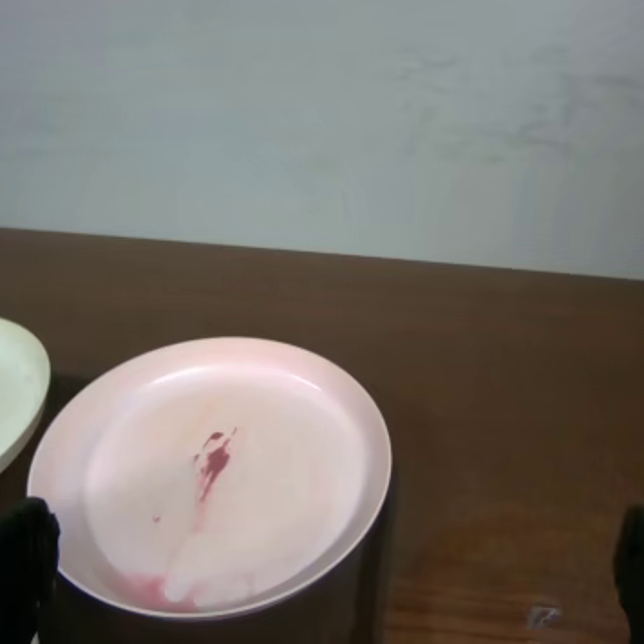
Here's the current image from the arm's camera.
<question>how far to the pink plate at <212, 473> from the fingertips
A rough figure will do.</question>
<answer>24 centimeters</answer>
